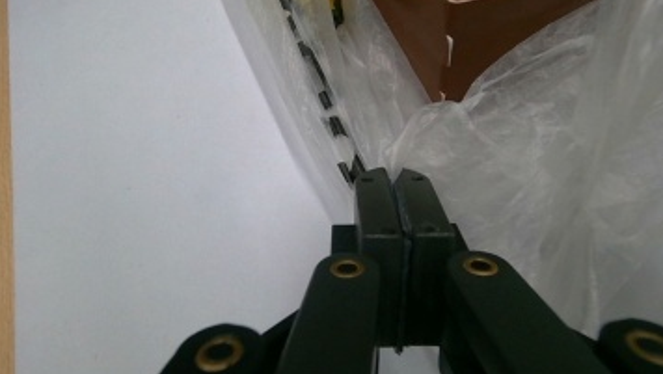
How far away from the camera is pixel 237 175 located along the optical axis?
0.458 ft

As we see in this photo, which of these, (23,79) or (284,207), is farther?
(23,79)

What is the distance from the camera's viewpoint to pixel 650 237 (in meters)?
0.091

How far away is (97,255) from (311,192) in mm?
74

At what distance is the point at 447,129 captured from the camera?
0.361 feet

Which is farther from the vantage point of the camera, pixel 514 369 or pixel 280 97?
pixel 280 97

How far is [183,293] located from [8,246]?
2.68 inches

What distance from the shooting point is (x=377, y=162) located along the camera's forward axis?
0.115 meters

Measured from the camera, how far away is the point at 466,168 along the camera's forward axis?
4.12 inches

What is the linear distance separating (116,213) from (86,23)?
96 mm

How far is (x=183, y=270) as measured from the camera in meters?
0.130

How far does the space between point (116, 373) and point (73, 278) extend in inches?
1.38

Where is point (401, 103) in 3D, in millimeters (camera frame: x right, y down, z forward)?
(22, -26, 123)

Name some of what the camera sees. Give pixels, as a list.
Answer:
- brown box (483, 6)
- bunched film (539, 136)

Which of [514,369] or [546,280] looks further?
[546,280]

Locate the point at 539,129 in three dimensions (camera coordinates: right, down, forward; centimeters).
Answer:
(5.8, -1.6, 10.9)

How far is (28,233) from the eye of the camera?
14.4 cm

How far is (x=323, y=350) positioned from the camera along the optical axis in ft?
0.173
